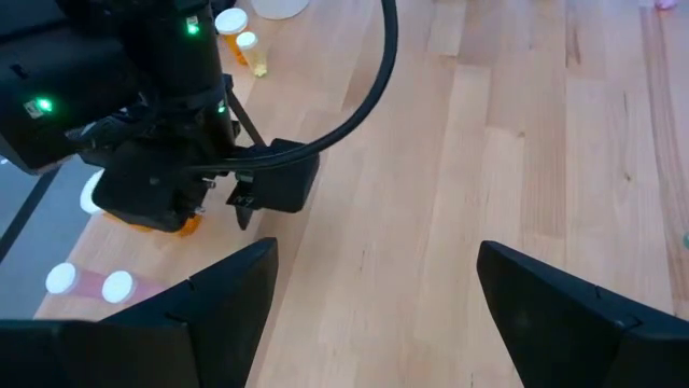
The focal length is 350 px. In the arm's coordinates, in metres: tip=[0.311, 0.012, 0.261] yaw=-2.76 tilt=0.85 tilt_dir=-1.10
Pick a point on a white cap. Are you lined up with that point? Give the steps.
White cap: pixel (60, 280)
Where the gripper would land, going straight down: (384, 344)
Gap right in the image ≈ -0.279 m
Gap up in the image ≈ 0.043 m
Image right, in the arm's axes = (cos(yaw), sin(yaw)) = (cos(-2.76), sin(-2.76)) = (-0.928, -0.372)
Image up, in the arm's axes = (-sin(yaw), cos(yaw)) = (0.372, -0.928)
Move = gap right * image right + gap up * image up = -0.279 * (-0.928, -0.372) + 0.043 * (0.372, -0.928) = (0.275, 0.064) m
New position = tip + move = (0.311, 0.012) + (0.275, 0.064) = (0.586, 0.076) m
Length of the move = sqrt(0.275^2 + 0.064^2) = 0.282 m
Lined up (within 0.02 m)? 0.282 >= 0.02, so no
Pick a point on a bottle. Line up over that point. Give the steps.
Bottle: pixel (248, 41)
Where the gripper would land, going straight down: (384, 344)
Gap right in the image ≈ -0.164 m
Gap up in the image ≈ 0.370 m
Image right, in the arm's axes = (cos(yaw), sin(yaw)) = (cos(-2.76), sin(-2.76)) = (-0.928, -0.372)
Image up, in the arm's axes = (-sin(yaw), cos(yaw)) = (0.372, -0.928)
Move = gap right * image right + gap up * image up = -0.164 * (-0.928, -0.372) + 0.370 * (0.372, -0.928) = (0.290, -0.282) m
New position = tip + move = (0.311, 0.012) + (0.290, -0.282) = (0.601, -0.270) m
Length of the move = sqrt(0.290^2 + (-0.282)^2) = 0.405 m
Lined up before moving (within 0.02 m)? 0.405 >= 0.02, so no
